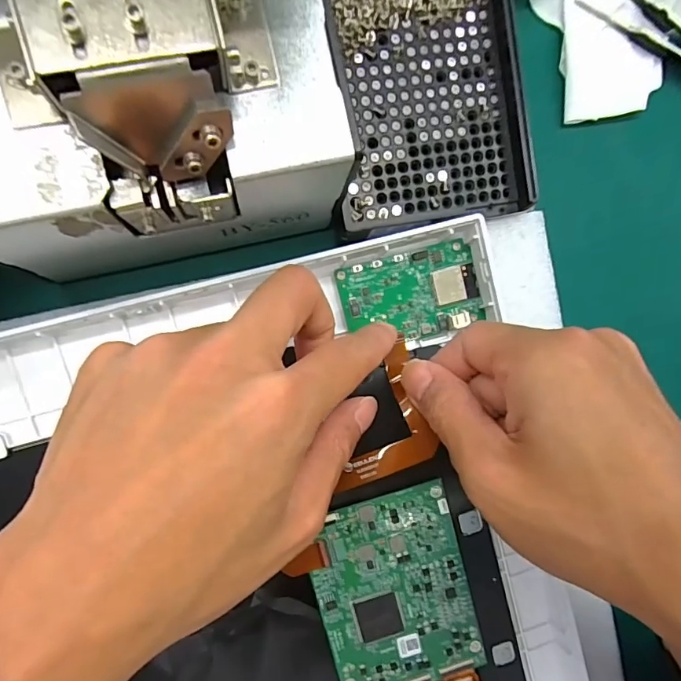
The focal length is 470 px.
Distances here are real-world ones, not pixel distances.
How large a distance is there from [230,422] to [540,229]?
18.2 cm

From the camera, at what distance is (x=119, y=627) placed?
0.11m

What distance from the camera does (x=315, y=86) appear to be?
0.15 m

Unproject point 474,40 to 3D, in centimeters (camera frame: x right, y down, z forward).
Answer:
(6.0, -13.1, 22.9)

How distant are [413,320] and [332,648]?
155 millimetres

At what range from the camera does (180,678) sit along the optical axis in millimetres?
344

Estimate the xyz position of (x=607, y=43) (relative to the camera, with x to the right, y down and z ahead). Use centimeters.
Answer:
(12.9, -14.1, 24.9)

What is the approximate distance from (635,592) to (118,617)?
14.7cm

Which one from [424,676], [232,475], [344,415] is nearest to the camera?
[232,475]

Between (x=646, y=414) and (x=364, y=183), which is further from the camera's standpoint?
(x=364, y=183)

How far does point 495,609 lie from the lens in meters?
0.21

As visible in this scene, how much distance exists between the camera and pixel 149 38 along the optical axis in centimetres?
12.2

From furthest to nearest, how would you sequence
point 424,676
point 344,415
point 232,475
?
1. point 424,676
2. point 344,415
3. point 232,475

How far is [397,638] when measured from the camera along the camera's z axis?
0.664 ft

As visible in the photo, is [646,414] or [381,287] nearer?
[646,414]

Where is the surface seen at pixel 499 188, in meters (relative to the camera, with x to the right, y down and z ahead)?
(0.074, -0.068, 0.228)

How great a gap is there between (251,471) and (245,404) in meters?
0.02

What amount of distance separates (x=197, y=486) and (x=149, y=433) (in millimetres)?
21

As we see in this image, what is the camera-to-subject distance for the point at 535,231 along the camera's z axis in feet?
0.77

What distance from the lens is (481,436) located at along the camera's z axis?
0.526ft

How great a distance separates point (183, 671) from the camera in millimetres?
349

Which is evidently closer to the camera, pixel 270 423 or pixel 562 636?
pixel 270 423

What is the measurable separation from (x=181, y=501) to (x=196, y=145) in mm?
99
